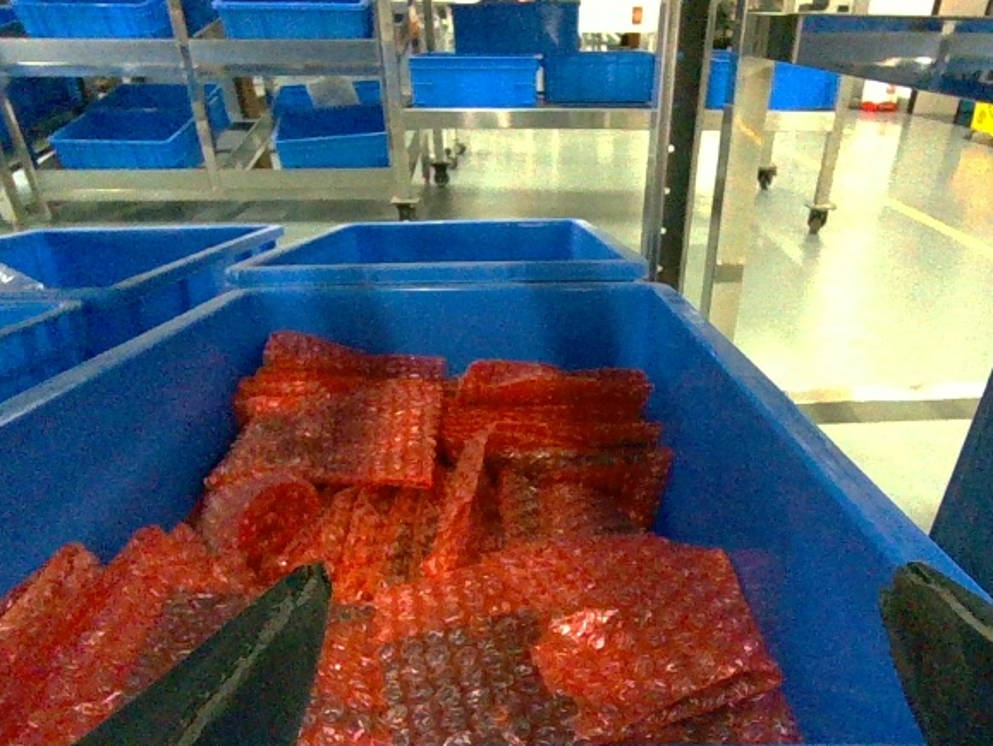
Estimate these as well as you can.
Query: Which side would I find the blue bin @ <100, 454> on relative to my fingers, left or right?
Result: left
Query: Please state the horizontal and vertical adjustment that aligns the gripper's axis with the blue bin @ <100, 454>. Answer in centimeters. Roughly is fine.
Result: 23 cm left; 12 cm down
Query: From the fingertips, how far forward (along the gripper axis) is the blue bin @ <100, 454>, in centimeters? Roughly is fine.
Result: about 22 cm
